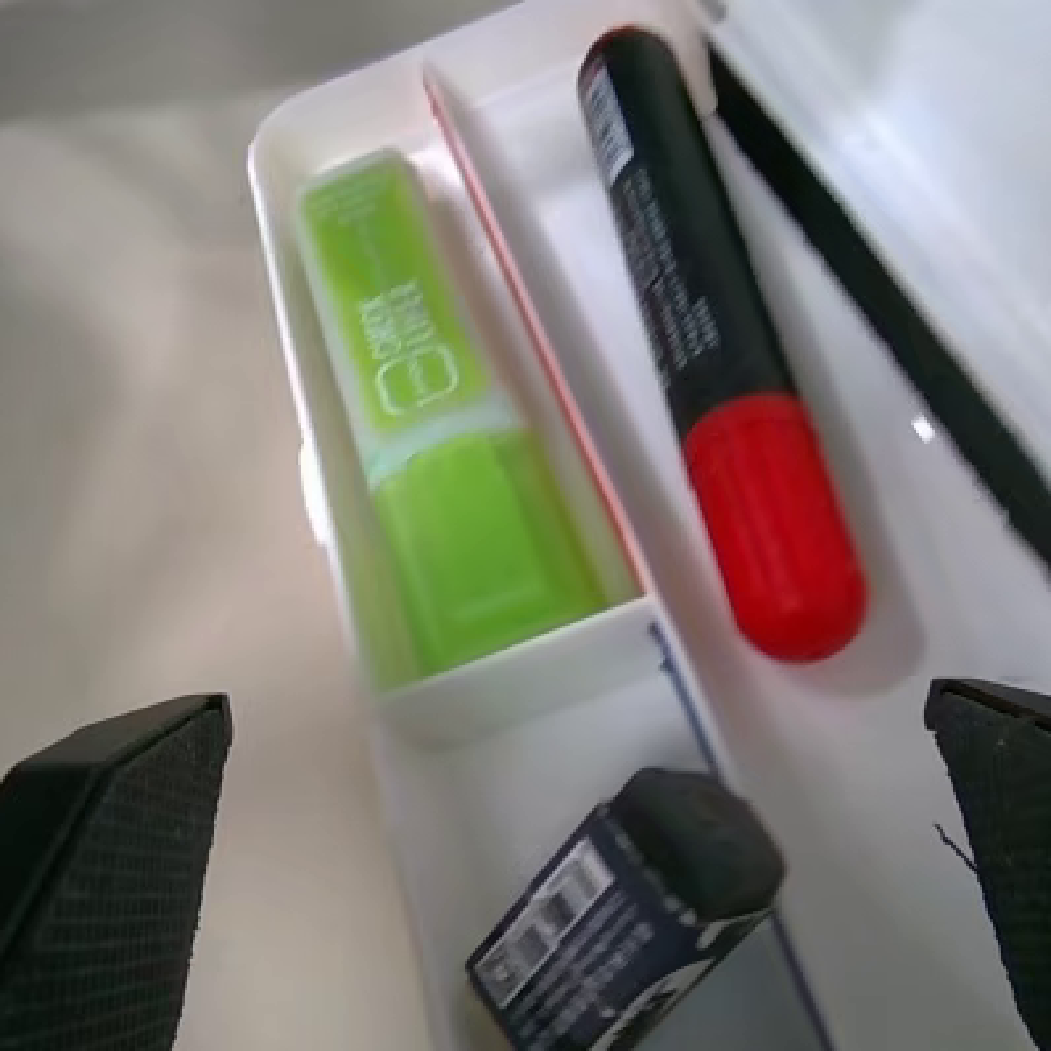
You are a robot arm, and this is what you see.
[request] For my lab report, what is the width of the small dark block at (624,925)?
A. 1.7 centimeters
B. 3.6 centimeters
[reply] A
[request] how long is the thing, the small dark block at (624,925)
[reply] 3.3 centimeters
